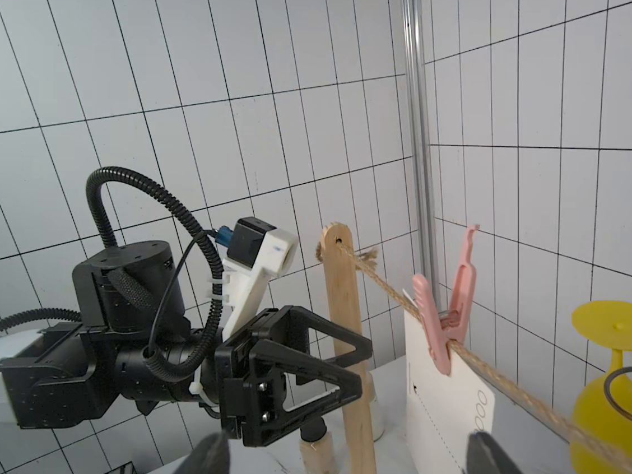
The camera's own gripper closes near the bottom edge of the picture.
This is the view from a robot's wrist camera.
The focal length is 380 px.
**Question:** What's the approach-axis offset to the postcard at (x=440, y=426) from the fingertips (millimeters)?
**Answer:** About 106 millimeters.

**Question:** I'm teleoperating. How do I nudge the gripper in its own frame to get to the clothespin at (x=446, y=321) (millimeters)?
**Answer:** Go 53 millimeters right, 42 millimeters down and 102 millimeters forward.

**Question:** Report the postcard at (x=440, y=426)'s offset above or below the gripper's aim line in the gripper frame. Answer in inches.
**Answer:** The TCP, moving up or down in the end effector's frame to center on the postcard at (x=440, y=426), needs to go 4.9 inches down.

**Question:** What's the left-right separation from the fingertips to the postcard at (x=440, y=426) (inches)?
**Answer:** Approximately 2.4 inches right.

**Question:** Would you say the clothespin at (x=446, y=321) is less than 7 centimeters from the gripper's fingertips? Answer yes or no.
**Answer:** No.

